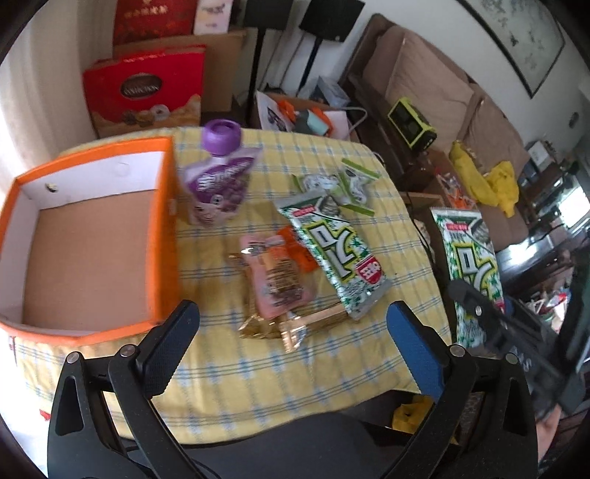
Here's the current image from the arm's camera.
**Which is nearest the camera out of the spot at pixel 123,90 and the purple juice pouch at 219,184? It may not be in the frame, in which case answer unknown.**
The purple juice pouch at 219,184.

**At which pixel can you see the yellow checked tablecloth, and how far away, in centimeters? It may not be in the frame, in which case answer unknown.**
221,353, 17.8 centimeters

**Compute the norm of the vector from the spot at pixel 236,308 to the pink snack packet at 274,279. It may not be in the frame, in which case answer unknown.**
Roughly 4.7 centimeters.

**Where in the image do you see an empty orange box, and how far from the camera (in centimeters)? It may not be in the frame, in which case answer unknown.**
166,228, 15.8 centimeters

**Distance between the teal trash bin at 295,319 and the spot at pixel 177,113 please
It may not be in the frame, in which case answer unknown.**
unknown

